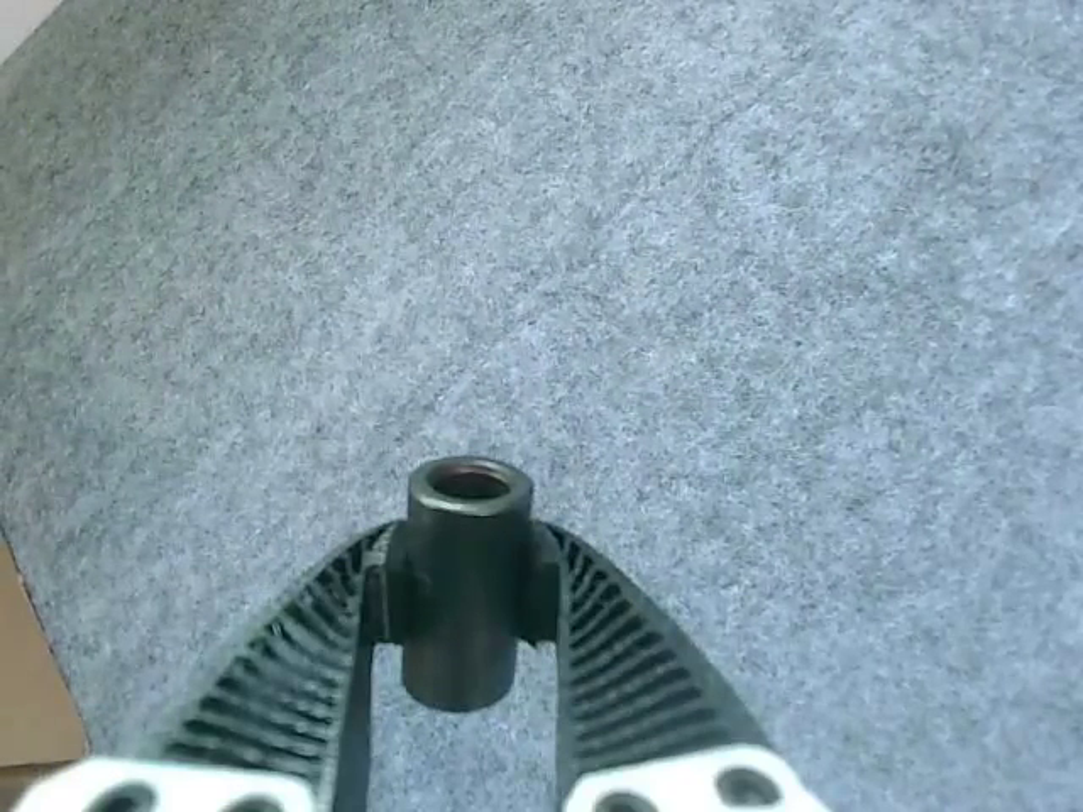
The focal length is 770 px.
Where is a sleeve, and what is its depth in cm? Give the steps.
Location: (461, 628)
Opposite edges: (384, 581), (531, 585)
Apparent span = √((531 − 384)² + (585 − 581)²) = 147 px
True span ≈ 2.3 cm
Distance from the camera = focal length × true span ÷ apparent span = 770 × 2.3 ÷ 147 = 12.0 cm
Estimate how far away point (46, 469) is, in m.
0.25
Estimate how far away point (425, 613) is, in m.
0.12
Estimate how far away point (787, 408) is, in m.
0.18
